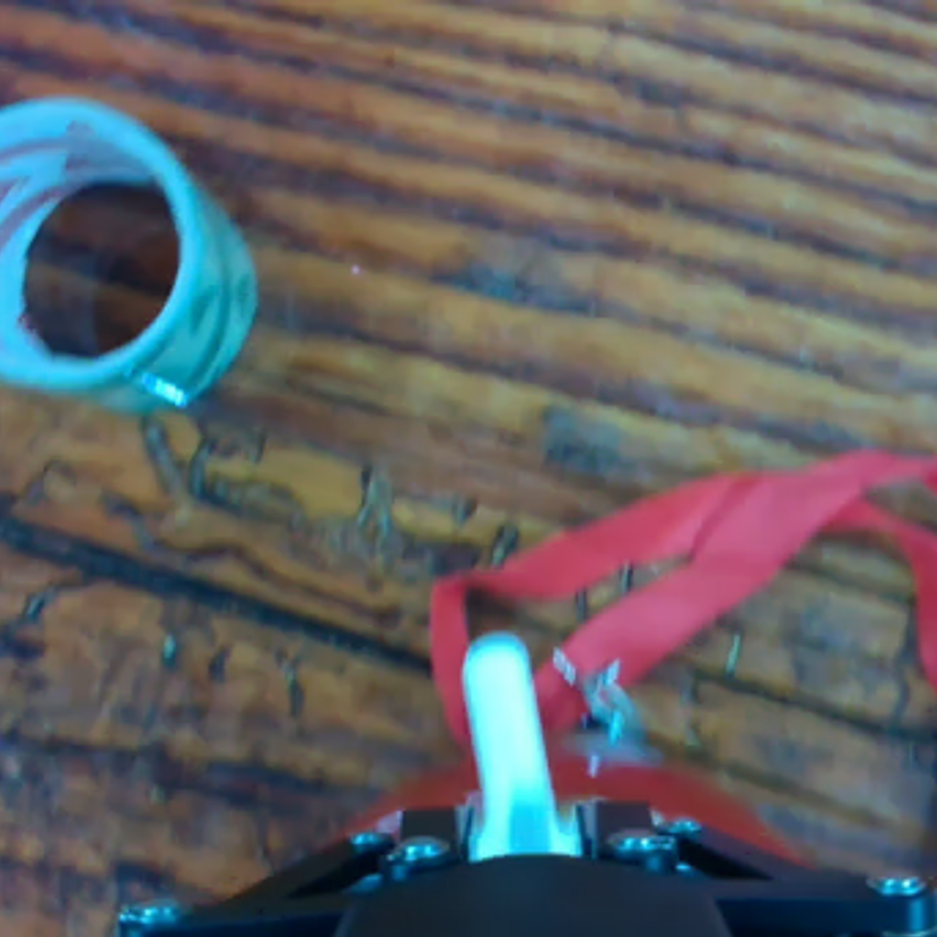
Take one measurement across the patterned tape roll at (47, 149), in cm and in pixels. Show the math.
Physical span: about 8.4 cm
Edge pixels: (53, 390), (121, 117)
Span in pixels = sqrt((121 - 53)^2 + (390 - 117)^2) = 281 px
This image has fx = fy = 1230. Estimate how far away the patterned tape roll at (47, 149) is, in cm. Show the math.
Depth = focal length * physical span / span in pixels = 1230 * 8.4 / 281 = 36.8 cm
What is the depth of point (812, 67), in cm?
42.5
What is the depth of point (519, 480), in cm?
42.4
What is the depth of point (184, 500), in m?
0.428
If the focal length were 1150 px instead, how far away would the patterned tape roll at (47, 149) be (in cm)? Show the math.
Depth = focal length * physical span / span in pixels = 1150 * 8.4 / 281 = 34.4 cm
